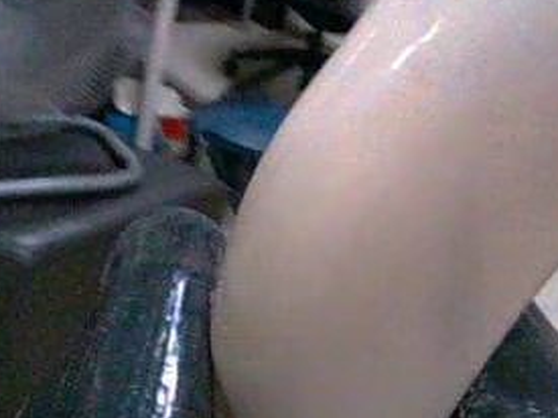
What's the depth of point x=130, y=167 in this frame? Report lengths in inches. 44.2 in
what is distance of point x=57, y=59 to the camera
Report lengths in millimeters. 995 mm
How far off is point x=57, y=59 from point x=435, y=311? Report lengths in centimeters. 99.7 cm
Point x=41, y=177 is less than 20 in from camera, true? no
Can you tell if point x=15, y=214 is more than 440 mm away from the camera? yes
